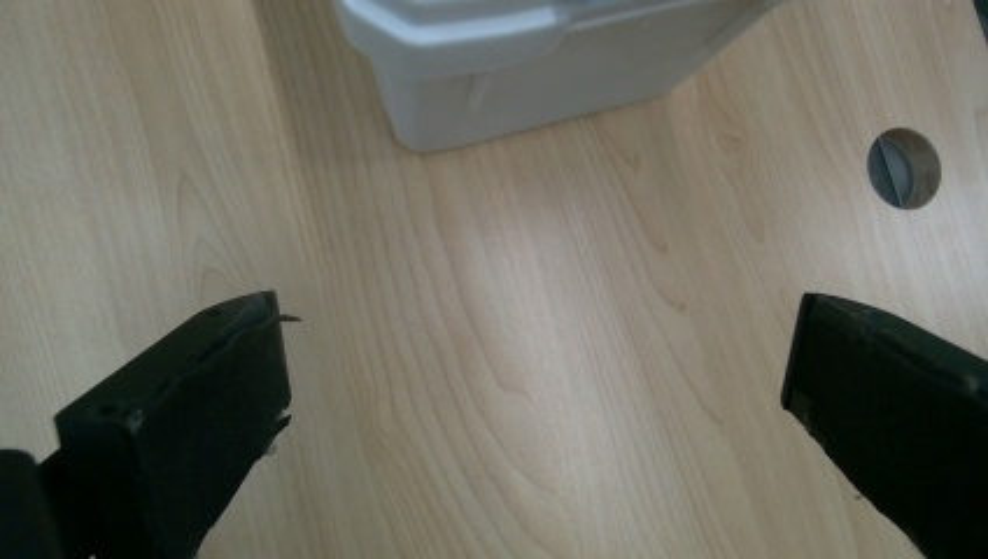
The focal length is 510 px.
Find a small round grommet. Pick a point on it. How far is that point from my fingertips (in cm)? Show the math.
Where the fingertips would meet: at (533, 308), depth ≈ 11.2 cm
Small round grommet: at (905, 168), depth ≈ 30.3 cm
Ahead = object depth − fingertip depth = 30.3 − 11.2 = 19.1 cm
Right of the fingertips ≈ 24.0 cm
Down from the fingertips ≈ -7.3 cm
Total distance = √(ahead² + right² + down²) = √(19.1² + 24.0² + (-7.3)²) = 31.5 cm
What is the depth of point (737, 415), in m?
0.274
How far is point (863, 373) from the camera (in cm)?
7.3
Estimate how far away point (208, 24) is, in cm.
24.9
